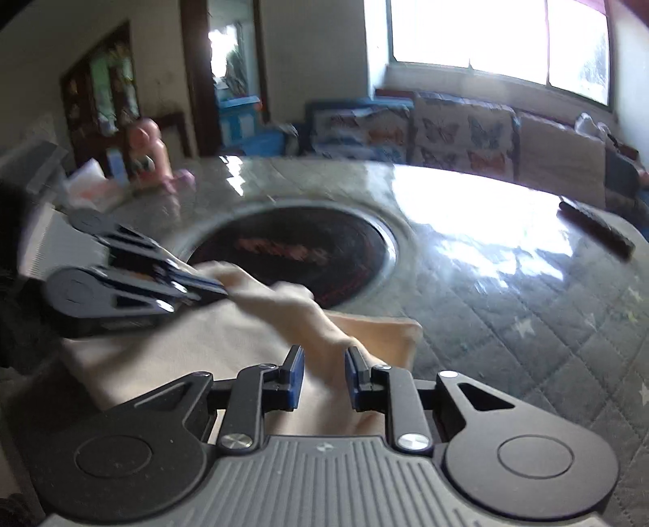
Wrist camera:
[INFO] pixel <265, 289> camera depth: 0.23 m.
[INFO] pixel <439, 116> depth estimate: 1.45 m.
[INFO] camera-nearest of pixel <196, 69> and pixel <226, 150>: Pixel <226, 150>.
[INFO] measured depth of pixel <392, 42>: 1.97 m.
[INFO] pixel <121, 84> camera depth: 2.46 m.
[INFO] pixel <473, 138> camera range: 1.41 m.
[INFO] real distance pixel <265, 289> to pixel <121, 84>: 4.09 m.
